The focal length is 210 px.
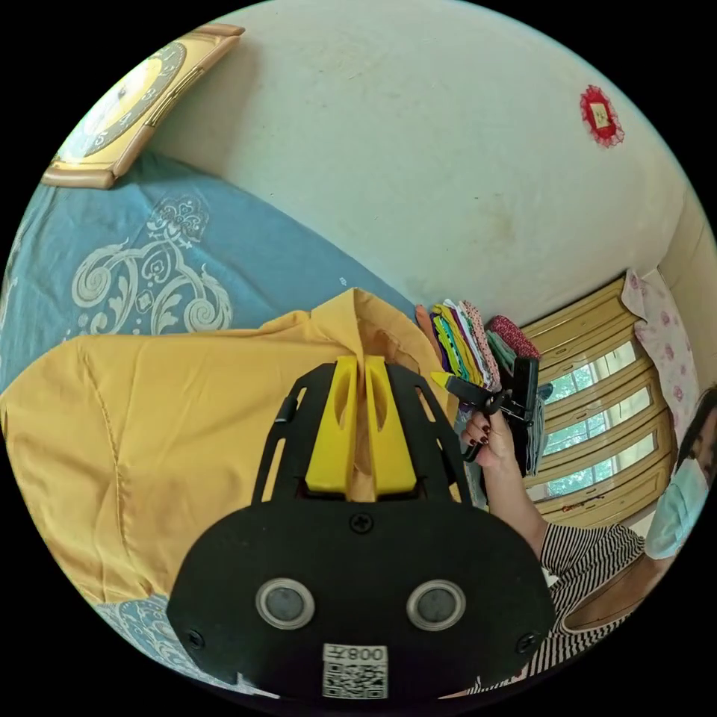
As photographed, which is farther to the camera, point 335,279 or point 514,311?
point 514,311

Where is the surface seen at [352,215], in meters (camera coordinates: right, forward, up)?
(-0.021, 0.502, 0.416)

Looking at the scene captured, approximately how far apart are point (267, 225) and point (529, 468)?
1457 mm

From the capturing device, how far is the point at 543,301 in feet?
3.620

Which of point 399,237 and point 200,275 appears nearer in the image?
point 200,275

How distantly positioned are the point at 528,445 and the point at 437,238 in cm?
107.3

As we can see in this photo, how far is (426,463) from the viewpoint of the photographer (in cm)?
6.7

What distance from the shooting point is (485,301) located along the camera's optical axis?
3.315 ft

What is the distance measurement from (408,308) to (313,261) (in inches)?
19.57

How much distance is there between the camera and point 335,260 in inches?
21.29

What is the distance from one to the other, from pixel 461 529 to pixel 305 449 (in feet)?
0.190

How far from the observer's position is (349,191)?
43.3 centimetres

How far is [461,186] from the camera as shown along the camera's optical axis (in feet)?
1.401

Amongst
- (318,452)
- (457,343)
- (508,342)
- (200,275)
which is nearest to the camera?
(318,452)

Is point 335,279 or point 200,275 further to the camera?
point 335,279

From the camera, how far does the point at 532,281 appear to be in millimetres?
884

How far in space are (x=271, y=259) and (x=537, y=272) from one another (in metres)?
1.232

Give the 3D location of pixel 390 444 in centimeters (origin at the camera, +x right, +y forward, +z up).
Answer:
(1.2, 7.5, -2.9)

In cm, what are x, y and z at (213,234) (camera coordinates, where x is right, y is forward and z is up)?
(-25.9, 27.5, 22.9)

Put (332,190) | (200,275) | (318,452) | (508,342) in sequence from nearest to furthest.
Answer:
(318,452) → (200,275) → (332,190) → (508,342)

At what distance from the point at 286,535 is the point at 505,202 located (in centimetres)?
86.7

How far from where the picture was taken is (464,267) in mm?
752

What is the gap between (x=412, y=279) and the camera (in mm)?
788
